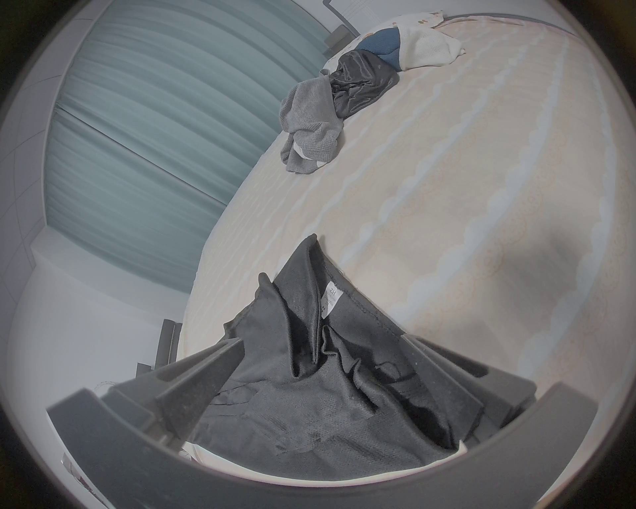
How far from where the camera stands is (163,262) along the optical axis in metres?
1.65

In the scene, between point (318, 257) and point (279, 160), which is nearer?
point (318, 257)

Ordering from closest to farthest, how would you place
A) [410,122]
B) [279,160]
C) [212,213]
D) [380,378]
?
1. [380,378]
2. [410,122]
3. [279,160]
4. [212,213]

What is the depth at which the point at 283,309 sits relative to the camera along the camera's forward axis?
168 mm

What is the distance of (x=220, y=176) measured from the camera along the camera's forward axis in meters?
1.27

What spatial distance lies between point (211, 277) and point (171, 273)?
1918mm

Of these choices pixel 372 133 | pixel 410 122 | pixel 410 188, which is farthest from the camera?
pixel 372 133

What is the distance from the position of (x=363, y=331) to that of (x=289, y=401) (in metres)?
0.10

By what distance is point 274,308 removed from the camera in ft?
0.59

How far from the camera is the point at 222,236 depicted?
733 millimetres

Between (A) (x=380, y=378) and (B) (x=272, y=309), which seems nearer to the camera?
(A) (x=380, y=378)

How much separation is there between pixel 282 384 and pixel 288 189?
333 millimetres

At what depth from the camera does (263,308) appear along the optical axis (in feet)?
0.64

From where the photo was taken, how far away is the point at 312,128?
24.9cm

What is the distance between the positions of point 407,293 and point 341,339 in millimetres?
62

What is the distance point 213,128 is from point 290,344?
157.0cm

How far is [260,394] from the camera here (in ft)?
0.50

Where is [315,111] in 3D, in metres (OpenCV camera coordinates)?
(-0.004, -0.260, 0.258)

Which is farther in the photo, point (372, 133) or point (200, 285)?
point (200, 285)

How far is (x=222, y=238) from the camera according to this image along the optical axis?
710 mm

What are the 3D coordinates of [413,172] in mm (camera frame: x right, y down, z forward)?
(92, -80, 144)

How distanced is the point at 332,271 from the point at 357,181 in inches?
4.51

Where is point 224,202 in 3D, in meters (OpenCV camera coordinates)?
(-0.863, -0.481, 1.439)
